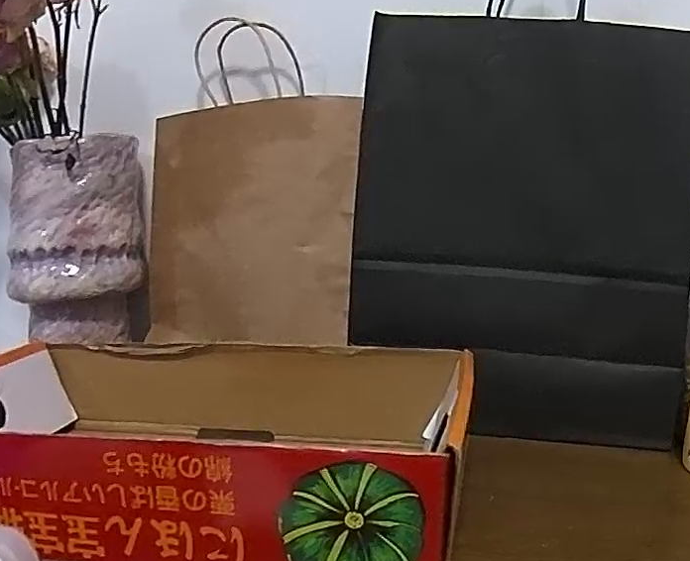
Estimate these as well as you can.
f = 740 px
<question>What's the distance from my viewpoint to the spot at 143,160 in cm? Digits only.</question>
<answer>73.8</answer>
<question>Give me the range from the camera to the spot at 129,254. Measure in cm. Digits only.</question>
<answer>67.1</answer>
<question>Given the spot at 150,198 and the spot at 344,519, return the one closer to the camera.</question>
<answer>spot at 344,519</answer>
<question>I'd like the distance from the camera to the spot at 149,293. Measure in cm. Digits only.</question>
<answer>72.7</answer>
